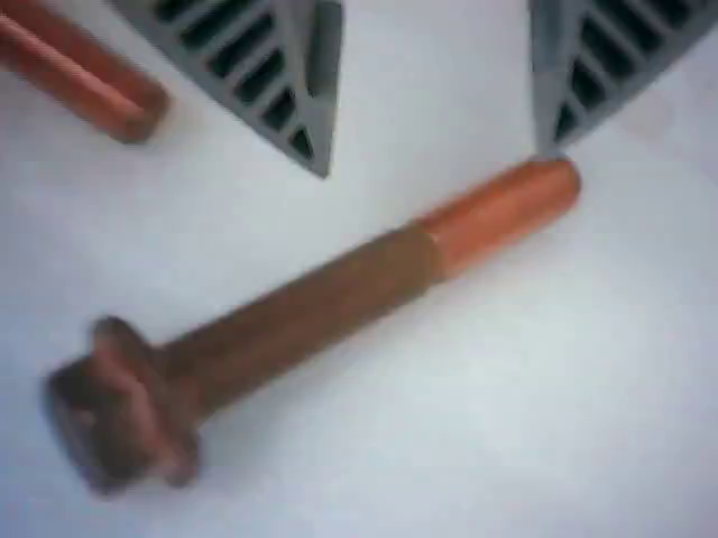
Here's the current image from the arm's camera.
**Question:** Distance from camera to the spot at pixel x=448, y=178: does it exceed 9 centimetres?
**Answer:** yes

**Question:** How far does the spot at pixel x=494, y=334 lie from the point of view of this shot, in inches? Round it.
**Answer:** 6 inches

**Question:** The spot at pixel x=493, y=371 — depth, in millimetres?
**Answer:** 161 millimetres

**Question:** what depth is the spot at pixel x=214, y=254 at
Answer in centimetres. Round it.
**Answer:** 16 centimetres

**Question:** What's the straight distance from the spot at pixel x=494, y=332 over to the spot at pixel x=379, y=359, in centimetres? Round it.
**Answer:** 4 centimetres

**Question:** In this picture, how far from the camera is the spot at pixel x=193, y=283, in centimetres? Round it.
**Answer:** 17 centimetres

